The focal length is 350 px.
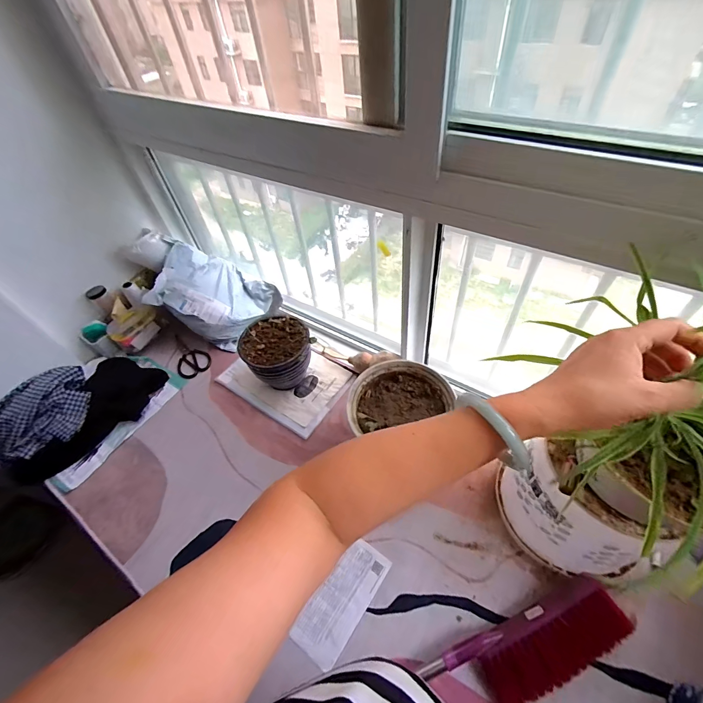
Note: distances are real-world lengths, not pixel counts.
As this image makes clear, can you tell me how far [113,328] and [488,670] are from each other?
3.877ft

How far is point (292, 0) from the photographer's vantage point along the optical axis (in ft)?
2.028

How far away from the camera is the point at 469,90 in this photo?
1.589 ft

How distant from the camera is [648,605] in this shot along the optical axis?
622mm

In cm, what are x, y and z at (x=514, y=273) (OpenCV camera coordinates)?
(33.5, -16.0, 72.0)

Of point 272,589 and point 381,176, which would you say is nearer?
point 272,589

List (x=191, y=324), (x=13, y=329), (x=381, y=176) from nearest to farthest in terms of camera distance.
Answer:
(x=381, y=176) → (x=13, y=329) → (x=191, y=324)

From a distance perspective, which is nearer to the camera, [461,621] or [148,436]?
[461,621]

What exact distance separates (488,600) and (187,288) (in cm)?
103.2

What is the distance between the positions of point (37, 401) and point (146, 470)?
1.139 ft

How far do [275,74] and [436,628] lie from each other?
110.1 cm

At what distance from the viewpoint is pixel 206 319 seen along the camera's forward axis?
102.1 centimetres

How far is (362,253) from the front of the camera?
99.5 cm

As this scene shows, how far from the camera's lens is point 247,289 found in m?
1.118

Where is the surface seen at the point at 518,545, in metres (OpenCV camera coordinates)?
(0.340, 0.395, 0.712)

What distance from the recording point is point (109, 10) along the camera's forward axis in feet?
2.804

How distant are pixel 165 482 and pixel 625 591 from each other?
99.2cm

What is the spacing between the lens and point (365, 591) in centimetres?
67.6

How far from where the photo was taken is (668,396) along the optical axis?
24.9 cm

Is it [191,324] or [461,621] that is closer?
[461,621]

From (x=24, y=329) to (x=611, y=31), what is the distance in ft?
3.487

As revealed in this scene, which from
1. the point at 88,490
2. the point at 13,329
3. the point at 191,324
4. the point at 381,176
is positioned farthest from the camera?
the point at 191,324

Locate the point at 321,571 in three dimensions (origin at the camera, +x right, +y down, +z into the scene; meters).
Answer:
(-0.025, 0.181, 0.287)
